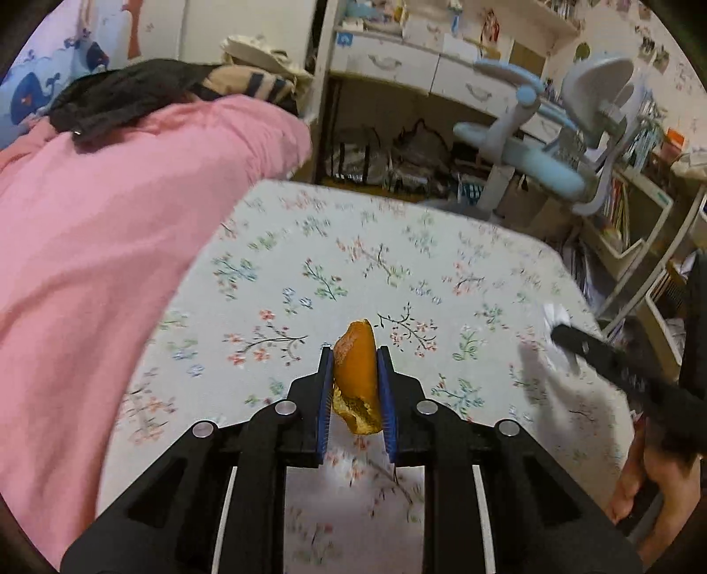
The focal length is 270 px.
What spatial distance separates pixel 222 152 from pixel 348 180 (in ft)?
3.524

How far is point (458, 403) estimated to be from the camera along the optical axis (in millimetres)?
177

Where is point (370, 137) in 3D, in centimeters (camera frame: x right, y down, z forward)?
(10.6, -84.1, 136.6)

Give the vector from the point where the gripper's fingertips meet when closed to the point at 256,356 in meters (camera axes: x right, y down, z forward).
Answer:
(-0.065, 0.013, 0.045)

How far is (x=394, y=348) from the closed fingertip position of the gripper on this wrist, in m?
0.081

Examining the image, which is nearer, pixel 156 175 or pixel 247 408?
pixel 247 408

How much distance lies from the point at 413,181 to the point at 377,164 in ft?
0.684

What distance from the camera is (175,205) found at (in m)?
0.235

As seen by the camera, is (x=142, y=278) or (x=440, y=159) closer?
(x=142, y=278)

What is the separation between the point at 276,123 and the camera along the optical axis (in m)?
0.460

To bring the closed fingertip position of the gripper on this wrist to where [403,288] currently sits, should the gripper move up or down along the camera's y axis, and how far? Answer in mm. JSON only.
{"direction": "up", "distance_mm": 33}

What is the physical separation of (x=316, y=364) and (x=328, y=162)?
4.249 ft

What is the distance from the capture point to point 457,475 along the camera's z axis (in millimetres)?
49

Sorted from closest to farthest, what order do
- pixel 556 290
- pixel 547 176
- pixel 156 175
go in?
pixel 156 175 < pixel 556 290 < pixel 547 176

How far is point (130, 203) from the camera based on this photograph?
7.59 inches

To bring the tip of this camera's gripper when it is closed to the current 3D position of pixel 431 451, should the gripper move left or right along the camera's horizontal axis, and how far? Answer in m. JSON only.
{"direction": "right", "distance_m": 0.022}

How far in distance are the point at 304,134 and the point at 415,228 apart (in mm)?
374

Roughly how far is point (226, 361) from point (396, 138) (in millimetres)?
1582

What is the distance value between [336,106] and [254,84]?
1009 mm

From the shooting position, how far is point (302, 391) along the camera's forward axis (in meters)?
0.089

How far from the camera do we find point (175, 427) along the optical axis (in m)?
0.125

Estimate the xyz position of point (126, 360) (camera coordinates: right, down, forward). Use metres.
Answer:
(-0.160, 0.053, 0.139)

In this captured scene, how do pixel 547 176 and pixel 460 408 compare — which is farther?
pixel 547 176

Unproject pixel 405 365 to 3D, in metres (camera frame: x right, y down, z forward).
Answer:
(0.040, 0.058, 0.194)

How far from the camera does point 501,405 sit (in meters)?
0.179

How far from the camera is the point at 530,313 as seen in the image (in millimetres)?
261

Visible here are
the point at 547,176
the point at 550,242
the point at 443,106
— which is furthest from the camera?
the point at 443,106
